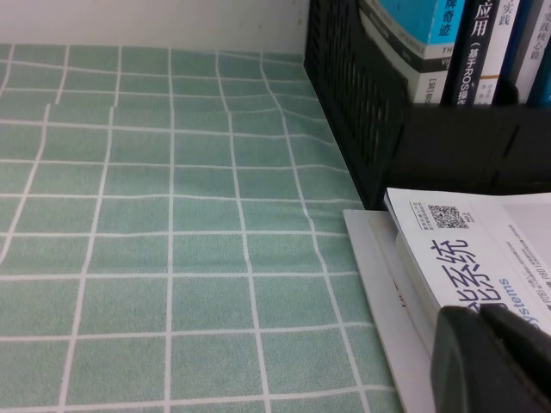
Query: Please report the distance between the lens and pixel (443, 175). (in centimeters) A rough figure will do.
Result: 37 cm, roughly.
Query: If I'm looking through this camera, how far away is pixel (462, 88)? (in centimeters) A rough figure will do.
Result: I'd say 34 cm.
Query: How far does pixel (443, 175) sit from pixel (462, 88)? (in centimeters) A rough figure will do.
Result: It's about 6 cm.
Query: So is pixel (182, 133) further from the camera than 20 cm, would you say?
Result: Yep
